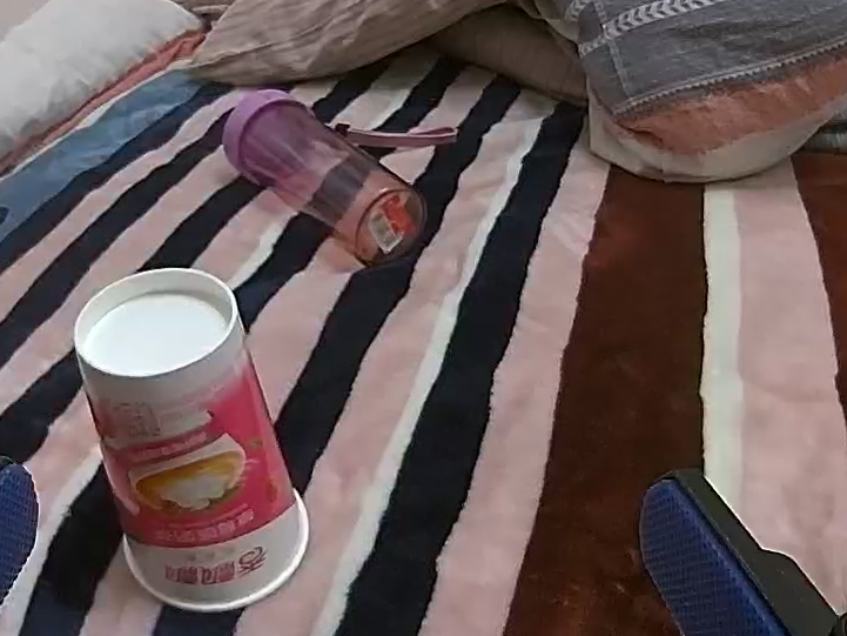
Q1. Looking at this image, is the red-and-white paper cup too wide for a gripper whose fingers open to 10 cm? Return a boolean.
A1. false

Q2. Would moving the red-and-white paper cup left or right bring it to the horizontal centre of the image?
A2. right

